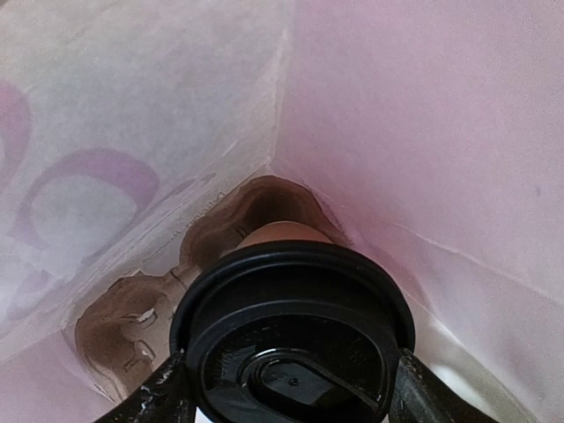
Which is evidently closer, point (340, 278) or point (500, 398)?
point (340, 278)

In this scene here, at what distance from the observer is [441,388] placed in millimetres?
63

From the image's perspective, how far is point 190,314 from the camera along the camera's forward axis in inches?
3.50

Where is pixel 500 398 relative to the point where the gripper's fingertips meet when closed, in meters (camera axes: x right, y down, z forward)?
(0.134, 0.065, 0.036)

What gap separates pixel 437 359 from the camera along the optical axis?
0.17 metres

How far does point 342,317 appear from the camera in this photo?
7.6 cm

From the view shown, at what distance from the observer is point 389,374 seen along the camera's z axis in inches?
3.13

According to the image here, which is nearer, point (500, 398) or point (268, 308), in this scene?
point (268, 308)

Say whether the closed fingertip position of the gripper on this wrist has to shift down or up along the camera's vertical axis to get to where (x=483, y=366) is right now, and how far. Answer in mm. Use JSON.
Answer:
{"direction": "down", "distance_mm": 48}

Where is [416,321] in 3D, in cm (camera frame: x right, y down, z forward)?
(9.3, 8.1, 19.0)

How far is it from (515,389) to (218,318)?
19.2 centimetres

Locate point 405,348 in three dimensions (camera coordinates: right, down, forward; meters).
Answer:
(0.041, 0.048, 0.089)

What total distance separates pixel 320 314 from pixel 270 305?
0.01 metres

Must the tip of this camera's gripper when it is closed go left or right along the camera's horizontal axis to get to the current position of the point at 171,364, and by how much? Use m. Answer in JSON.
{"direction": "left", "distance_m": 0.038}

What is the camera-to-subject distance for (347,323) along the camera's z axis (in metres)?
0.08

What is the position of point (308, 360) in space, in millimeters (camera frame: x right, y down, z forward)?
(7, 44, 78)

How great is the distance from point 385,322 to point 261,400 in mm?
46

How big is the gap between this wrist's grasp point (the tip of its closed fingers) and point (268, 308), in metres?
0.03

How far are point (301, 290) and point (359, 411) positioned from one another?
0.159 feet

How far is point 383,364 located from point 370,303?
20 millimetres

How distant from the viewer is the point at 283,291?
3.09 inches

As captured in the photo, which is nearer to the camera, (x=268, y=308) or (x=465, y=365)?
(x=268, y=308)

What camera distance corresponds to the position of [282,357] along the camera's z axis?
0.258 ft

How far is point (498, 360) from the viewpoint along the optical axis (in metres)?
0.14
